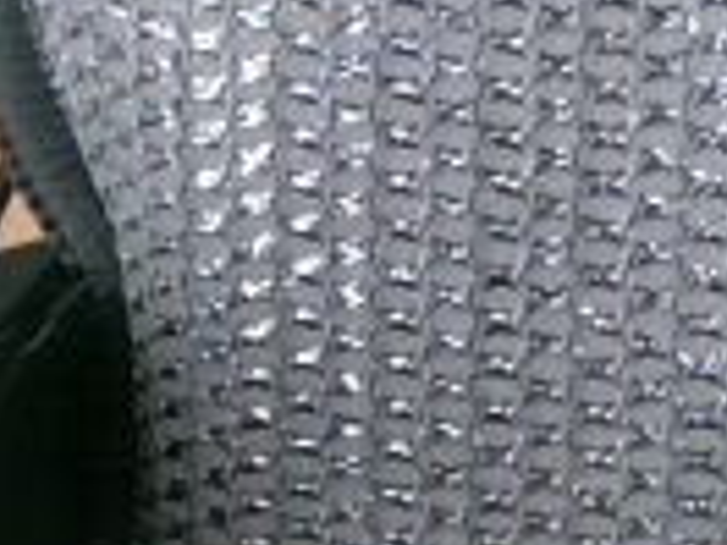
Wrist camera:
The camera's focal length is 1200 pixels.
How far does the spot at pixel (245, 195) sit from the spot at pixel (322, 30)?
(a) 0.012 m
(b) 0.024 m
a

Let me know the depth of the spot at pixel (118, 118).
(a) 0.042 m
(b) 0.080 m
b

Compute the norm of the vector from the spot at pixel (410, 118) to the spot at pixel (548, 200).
0.010 m

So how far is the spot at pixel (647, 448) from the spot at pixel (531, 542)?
0.010 m

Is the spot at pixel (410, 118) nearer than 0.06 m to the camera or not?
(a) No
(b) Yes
a

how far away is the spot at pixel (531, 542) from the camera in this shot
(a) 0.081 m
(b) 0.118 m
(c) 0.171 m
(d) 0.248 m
a

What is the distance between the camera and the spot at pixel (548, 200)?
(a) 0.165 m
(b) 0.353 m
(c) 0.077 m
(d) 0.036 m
c

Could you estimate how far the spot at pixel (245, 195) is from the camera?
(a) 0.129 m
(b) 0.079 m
b

